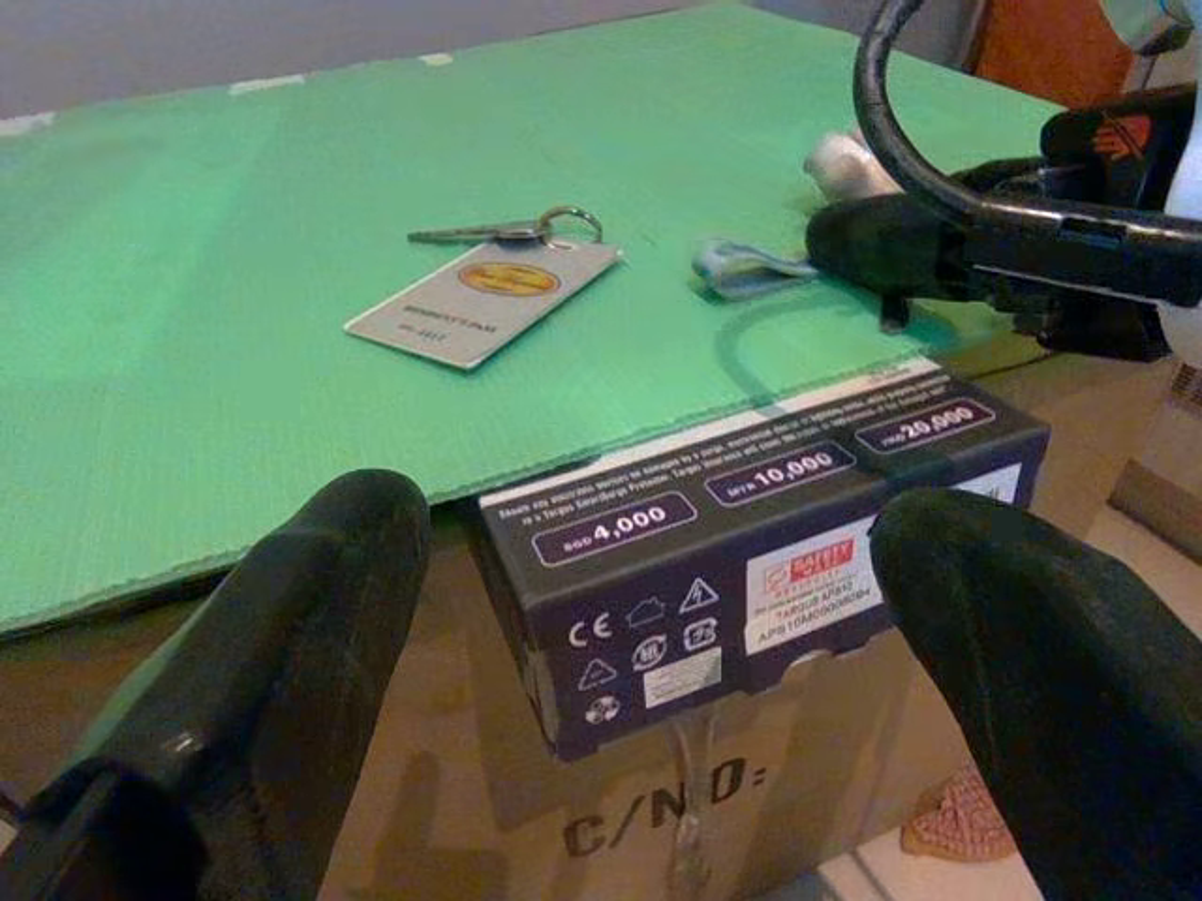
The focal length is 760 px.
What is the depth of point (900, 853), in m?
0.580
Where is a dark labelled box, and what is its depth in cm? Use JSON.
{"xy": [665, 573], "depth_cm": 16.0}
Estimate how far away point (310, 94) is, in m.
0.472
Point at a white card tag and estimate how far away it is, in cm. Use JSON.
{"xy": [470, 308], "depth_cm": 23.7}
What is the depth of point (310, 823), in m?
0.068
